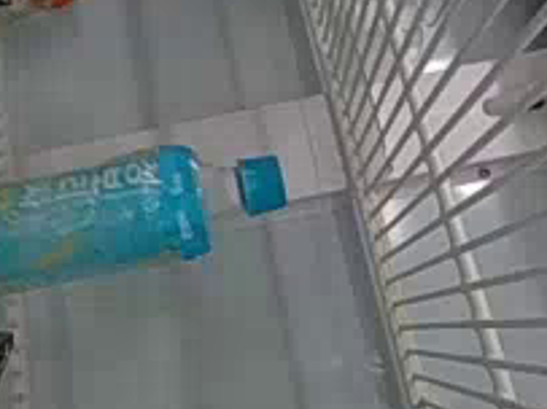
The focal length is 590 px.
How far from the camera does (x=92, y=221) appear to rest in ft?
0.96

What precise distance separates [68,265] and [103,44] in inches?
10.79

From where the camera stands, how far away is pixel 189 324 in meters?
0.46

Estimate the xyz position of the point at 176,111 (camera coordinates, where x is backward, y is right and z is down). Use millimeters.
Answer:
(-495, -84, -80)

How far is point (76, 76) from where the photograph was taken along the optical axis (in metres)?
0.50

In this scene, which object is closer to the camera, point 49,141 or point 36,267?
point 36,267

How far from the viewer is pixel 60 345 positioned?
0.45 metres

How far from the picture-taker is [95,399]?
44.5 cm

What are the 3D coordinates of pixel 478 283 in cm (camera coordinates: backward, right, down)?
(-27.3, 9.1, 3.5)

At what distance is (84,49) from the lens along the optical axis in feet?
1.65

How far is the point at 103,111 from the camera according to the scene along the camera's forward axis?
491mm

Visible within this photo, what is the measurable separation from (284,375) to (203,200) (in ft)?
0.67

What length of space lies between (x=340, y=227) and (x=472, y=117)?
140mm

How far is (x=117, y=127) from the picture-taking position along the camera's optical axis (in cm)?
48.9

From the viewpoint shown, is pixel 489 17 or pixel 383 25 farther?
pixel 383 25

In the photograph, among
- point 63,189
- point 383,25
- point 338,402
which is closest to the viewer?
point 63,189

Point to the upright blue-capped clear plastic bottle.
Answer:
[92,216]

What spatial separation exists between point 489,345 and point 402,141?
0.373 feet
